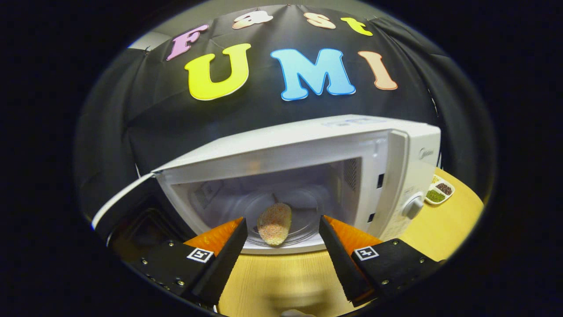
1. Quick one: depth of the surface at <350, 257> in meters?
0.07
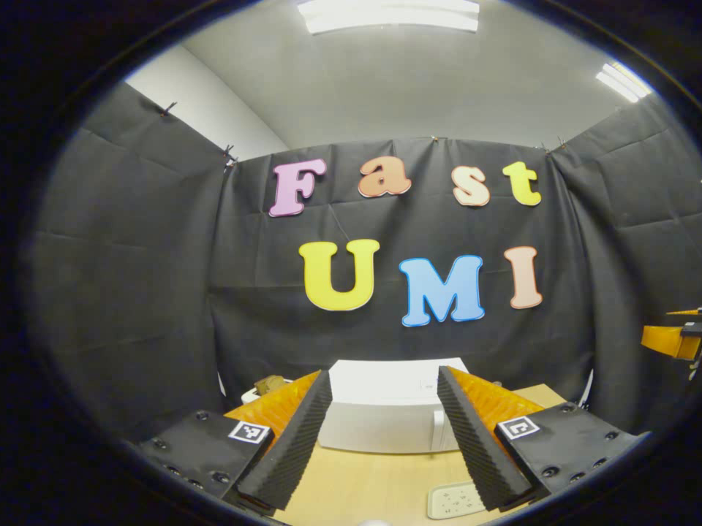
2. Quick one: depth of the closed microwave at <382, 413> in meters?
0.46
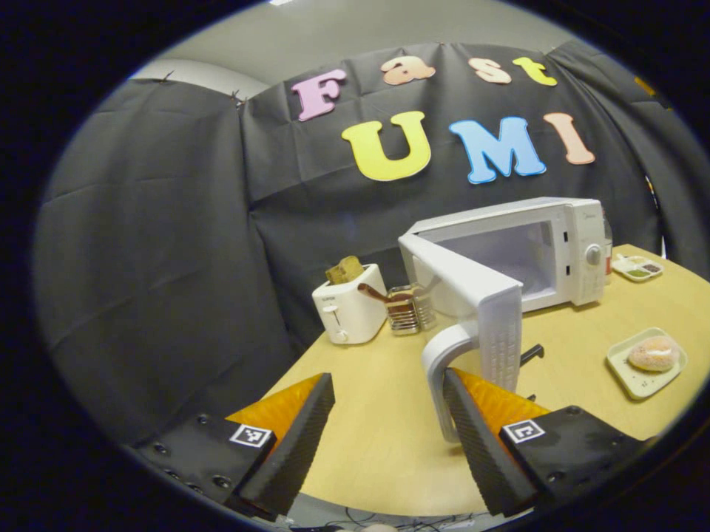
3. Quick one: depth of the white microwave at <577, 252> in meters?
0.32
